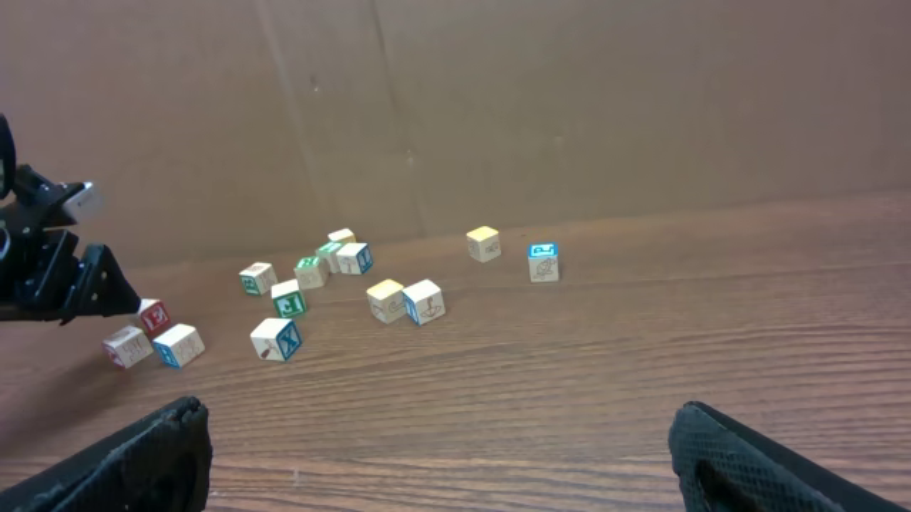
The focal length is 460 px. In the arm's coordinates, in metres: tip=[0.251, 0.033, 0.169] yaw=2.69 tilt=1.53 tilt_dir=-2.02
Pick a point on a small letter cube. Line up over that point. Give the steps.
Small letter cube: pixel (543, 251)
Spot straight below the gripper: below the image
Offset right in the image ≈ 0.068 m
Offset up in the image ≈ 0.363 m
Image right, in the arm's axes = (cos(yaw), sin(yaw)) = (cos(2.69), sin(2.69)) = (-0.900, 0.436)
Image up, in the arm's axes = (-sin(yaw), cos(yaw)) = (-0.436, -0.900)
Move = offset right · image right + offset up · image up = 0.068 · (-0.900, 0.436) + 0.363 · (-0.436, -0.900) = (-0.219, -0.297) m
Target = tip + move = (0.251, 0.033) + (-0.219, -0.297) = (0.032, -0.264) m
Distance to move = √((-0.219)² + (-0.297)²) = 0.369 m
Lined up to begin with (within 0.02 m)? 0.369 ≥ 0.02, so no
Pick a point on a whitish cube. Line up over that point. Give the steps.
Whitish cube: pixel (385, 293)
Spot straight below the gripper: below the image
Offset right in the image ≈ -0.097 m
Offset up in the image ≈ 0.328 m
Image right, in the arm's axes = (cos(yaw), sin(yaw)) = (cos(2.69), sin(2.69)) = (-0.900, 0.436)
Image up, in the arm's axes = (-sin(yaw), cos(yaw)) = (-0.436, -0.900)
Move = offset right · image right + offset up · image up = -0.097 · (-0.900, 0.436) + 0.328 · (-0.436, -0.900) = (-0.056, -0.337) m
Target = tip + move = (0.251, 0.033) + (-0.056, -0.337) = (0.195, -0.304) m
Distance to move = √((-0.056)² + (-0.337)²) = 0.342 m
Lined up to begin with (within 0.02 m)? 0.342 ≥ 0.02, so no
